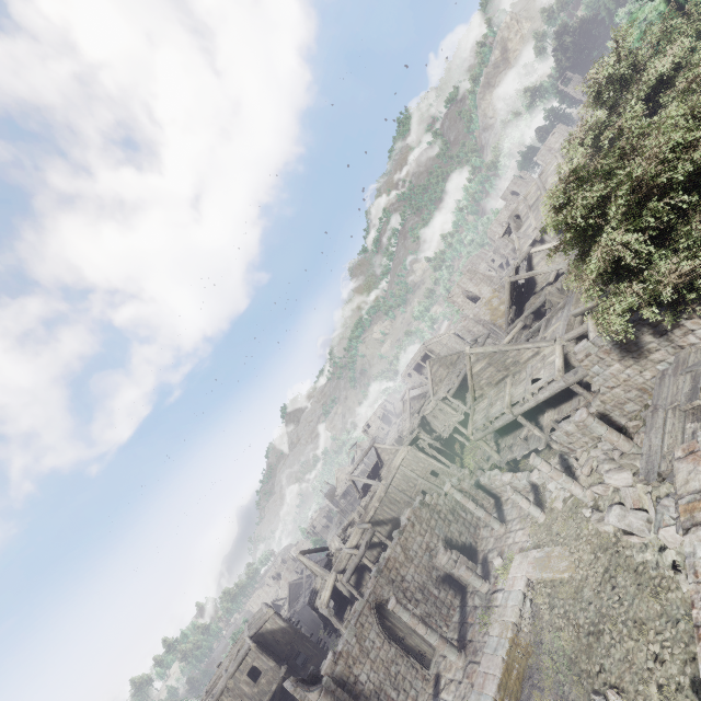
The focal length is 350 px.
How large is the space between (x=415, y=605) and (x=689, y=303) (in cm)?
1897

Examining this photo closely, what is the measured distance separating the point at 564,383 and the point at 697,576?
1627 cm

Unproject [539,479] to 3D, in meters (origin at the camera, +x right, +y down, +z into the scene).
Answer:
(10.83, 7.38, 20.09)

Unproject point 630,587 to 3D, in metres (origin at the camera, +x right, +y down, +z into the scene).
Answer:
(8.83, 7.48, 11.06)

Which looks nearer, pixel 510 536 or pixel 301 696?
pixel 301 696

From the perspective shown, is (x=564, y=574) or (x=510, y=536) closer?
(x=564, y=574)

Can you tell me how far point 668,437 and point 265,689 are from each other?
1170 inches

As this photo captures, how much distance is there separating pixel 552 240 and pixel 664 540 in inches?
1130

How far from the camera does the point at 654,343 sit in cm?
1260

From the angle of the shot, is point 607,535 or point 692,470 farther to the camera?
point 607,535

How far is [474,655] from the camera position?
15.8m

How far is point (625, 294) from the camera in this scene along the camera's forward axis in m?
11.1

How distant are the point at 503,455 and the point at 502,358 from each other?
7.26 m

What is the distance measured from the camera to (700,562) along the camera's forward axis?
11.6ft

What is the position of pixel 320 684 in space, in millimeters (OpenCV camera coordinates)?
(-1439, 15939, 16750)

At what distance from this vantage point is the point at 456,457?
40.3 m

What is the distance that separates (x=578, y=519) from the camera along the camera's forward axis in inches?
594

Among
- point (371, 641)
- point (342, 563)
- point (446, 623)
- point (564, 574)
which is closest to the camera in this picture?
point (564, 574)

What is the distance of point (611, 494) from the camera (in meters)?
13.6

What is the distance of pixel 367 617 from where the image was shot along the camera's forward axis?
1850cm

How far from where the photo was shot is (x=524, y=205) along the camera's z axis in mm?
35750

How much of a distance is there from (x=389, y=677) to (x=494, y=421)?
14.8 m

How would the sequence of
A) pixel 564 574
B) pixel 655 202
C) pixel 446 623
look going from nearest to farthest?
pixel 655 202 < pixel 564 574 < pixel 446 623
